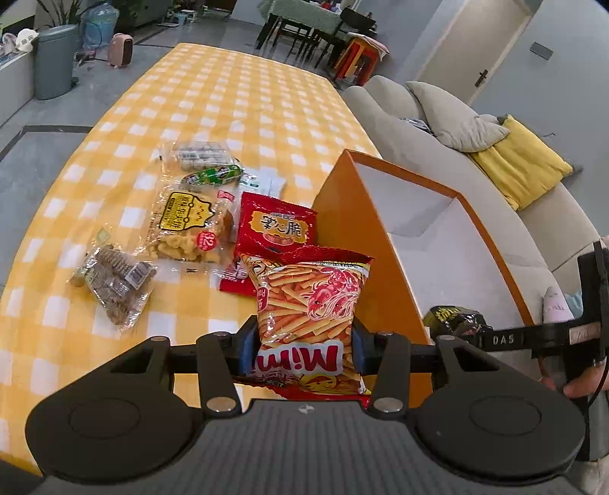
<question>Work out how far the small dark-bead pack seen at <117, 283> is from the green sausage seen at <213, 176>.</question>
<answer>7.3 in</answer>
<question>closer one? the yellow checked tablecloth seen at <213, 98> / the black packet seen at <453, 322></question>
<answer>the black packet</answer>
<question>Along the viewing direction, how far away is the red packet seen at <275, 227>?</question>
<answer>11.9 in</answer>
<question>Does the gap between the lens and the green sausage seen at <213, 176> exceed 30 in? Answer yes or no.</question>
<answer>no</answer>
